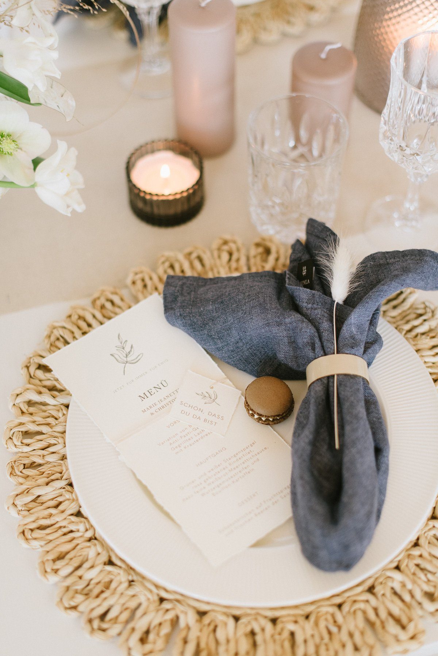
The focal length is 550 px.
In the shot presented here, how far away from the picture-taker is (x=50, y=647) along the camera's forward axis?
0.47 meters

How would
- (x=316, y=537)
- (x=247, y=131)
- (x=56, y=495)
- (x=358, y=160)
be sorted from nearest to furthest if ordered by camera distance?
(x=316, y=537) → (x=56, y=495) → (x=247, y=131) → (x=358, y=160)

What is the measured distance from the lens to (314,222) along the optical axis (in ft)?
2.07

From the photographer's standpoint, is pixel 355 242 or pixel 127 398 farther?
pixel 355 242

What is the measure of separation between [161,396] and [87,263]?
0.89ft

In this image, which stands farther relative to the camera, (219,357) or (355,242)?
(355,242)

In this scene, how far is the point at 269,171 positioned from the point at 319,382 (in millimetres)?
298

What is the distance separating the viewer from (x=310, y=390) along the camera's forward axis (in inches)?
20.5

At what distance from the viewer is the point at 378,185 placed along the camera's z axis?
0.83m

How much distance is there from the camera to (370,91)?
2.95 feet

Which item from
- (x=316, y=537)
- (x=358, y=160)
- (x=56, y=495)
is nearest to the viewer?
(x=316, y=537)

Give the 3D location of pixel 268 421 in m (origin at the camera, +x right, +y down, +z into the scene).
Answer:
(0.05, 0.09, 0.54)

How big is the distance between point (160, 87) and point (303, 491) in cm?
77

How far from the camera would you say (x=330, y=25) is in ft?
3.43

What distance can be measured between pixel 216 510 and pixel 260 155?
16.4 inches

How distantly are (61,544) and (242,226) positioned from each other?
1.58 ft

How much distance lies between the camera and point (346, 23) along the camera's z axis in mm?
1053

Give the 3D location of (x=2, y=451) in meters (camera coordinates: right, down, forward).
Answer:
(-0.22, 0.13, 0.57)

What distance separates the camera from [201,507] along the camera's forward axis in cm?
49

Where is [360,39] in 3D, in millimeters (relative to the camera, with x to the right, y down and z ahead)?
(219, -446, 851)

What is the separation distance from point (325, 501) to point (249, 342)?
18 centimetres

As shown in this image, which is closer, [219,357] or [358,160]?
[219,357]

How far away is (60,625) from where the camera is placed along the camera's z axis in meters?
0.48
